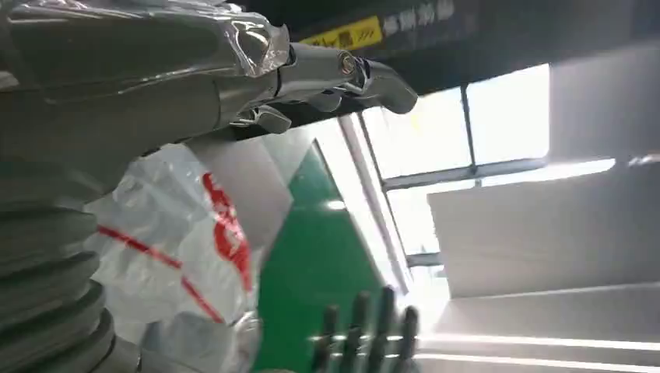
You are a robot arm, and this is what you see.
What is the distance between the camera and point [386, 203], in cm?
363.2 centimetres.

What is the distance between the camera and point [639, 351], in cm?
254.9 centimetres.

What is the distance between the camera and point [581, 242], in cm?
284.2 centimetres.

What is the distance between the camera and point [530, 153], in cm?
259.3 centimetres.

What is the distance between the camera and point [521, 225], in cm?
295.7 centimetres.

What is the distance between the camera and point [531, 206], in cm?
281.3 centimetres.

